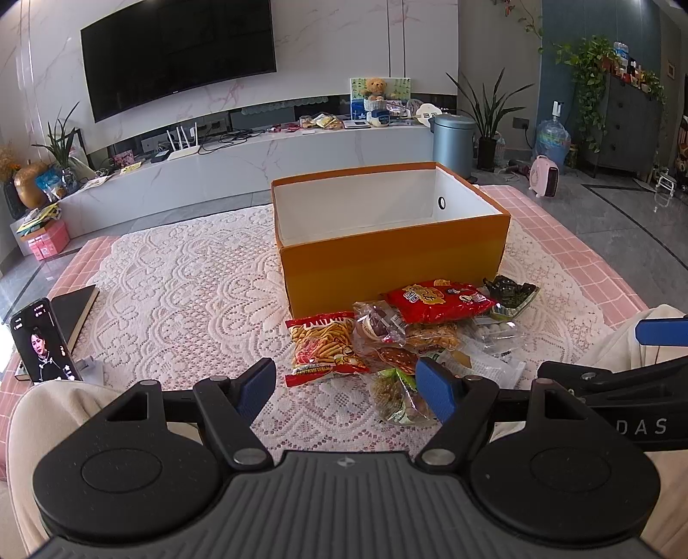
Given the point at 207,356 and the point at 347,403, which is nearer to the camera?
the point at 347,403

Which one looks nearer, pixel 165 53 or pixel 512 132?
pixel 165 53

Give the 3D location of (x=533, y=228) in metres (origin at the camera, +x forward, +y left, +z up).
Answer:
(0.578, -0.392, 0.123)

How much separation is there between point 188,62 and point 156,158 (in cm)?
63.1

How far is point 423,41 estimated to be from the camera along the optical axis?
1578mm

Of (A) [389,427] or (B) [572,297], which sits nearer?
(A) [389,427]

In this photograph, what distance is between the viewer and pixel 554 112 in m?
1.815

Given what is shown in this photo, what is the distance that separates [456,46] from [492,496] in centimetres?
239.4

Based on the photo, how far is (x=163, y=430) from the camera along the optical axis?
63 mm

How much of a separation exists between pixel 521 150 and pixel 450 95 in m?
0.820

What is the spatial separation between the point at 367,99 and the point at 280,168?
27.13 inches

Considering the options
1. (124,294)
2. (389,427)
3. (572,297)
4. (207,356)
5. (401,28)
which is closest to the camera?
(389,427)

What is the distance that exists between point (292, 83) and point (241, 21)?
53.0cm

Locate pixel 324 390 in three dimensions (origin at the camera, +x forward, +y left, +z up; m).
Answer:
(0.332, 0.022, -0.111)

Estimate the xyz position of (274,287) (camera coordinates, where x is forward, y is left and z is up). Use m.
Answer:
(0.466, 0.104, 0.000)

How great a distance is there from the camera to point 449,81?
1782 millimetres

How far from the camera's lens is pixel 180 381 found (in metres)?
0.341

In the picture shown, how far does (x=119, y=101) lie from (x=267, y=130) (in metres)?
1.021

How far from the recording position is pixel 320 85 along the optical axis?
1.701m

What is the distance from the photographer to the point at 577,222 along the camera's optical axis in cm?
142.9

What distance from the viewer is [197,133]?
1.691 m

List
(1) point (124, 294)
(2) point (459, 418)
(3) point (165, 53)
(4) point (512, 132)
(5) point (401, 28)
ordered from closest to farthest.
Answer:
(2) point (459, 418) → (1) point (124, 294) → (3) point (165, 53) → (5) point (401, 28) → (4) point (512, 132)

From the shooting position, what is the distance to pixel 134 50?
1.179m
